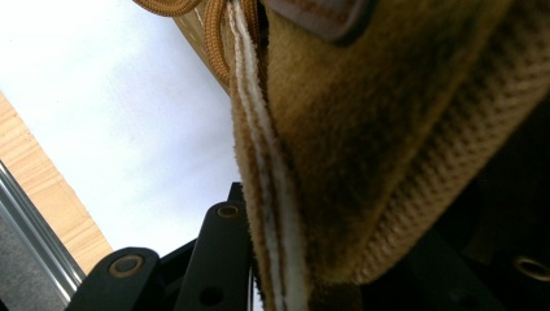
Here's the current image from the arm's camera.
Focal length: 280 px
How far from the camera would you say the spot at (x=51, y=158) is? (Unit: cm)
18.9cm.
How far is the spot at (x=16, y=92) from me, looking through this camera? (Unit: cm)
18.1cm.
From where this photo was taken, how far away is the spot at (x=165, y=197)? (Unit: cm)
19.0cm.
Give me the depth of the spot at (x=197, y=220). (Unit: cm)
19.3cm.
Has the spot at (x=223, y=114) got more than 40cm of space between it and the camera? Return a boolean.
False
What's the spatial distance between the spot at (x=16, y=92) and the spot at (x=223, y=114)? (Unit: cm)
13.5cm.
